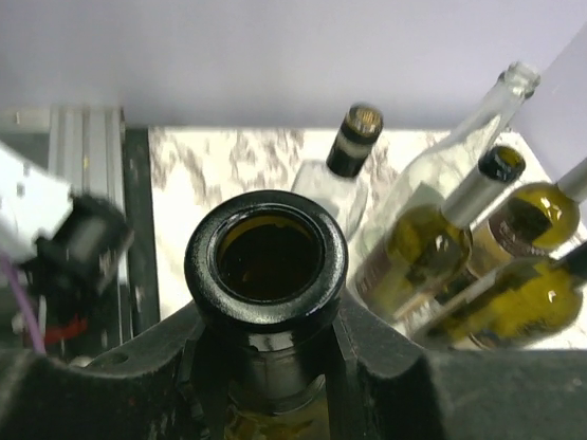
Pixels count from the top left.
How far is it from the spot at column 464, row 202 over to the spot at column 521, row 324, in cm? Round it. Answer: It comes to 13 centimetres.
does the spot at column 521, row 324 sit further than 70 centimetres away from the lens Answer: no
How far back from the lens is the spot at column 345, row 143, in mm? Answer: About 301 millimetres from the camera.
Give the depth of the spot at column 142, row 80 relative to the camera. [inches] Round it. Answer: 23 inches or so.
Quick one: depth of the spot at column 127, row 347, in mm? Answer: The camera is 82 millimetres from the spot at column 127, row 347.
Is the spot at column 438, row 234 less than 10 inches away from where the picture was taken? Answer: no
